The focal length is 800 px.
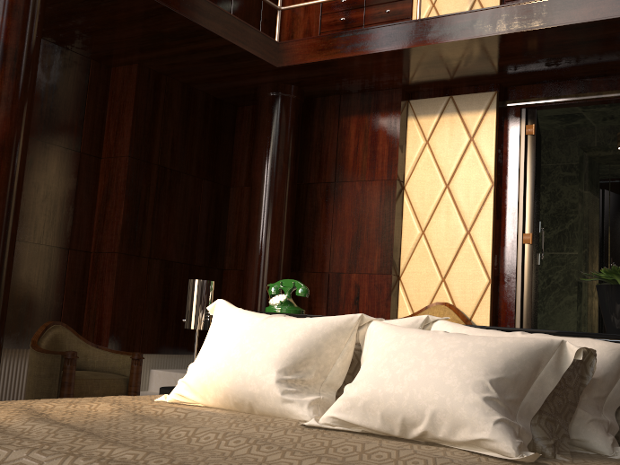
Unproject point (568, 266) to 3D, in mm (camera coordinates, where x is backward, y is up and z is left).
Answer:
(-6150, -253, -1964)

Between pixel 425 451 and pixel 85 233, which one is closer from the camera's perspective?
pixel 425 451

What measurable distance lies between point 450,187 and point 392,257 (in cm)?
57

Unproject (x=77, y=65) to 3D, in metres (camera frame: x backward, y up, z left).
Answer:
(-4.89, 1.05, 1.45)

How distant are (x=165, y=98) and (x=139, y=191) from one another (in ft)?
2.22

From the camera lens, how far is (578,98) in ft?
15.7

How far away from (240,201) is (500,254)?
1.89 m

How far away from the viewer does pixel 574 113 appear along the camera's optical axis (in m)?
5.86

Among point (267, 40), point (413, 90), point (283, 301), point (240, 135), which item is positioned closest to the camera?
point (283, 301)

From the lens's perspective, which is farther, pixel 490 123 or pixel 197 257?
pixel 197 257

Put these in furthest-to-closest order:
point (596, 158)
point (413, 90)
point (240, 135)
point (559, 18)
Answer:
point (596, 158) > point (240, 135) > point (413, 90) > point (559, 18)

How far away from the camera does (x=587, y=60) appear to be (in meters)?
4.48

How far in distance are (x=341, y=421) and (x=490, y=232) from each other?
3189mm

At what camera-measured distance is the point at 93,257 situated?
4975 millimetres

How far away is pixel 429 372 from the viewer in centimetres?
177

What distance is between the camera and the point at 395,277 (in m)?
5.07

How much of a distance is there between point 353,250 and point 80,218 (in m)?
1.75

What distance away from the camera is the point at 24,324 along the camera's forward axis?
4.57 m

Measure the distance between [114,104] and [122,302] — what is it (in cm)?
127

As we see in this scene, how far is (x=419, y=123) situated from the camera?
17.0ft

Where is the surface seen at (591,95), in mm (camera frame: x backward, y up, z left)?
(-4738, 810, -1663)

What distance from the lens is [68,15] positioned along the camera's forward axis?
4270 mm
